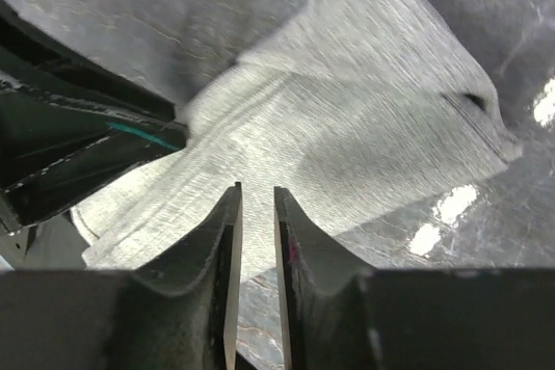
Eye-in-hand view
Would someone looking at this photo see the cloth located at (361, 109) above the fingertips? yes
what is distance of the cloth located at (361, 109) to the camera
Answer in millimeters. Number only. 159
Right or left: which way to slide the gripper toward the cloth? right
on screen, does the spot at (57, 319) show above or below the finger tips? below
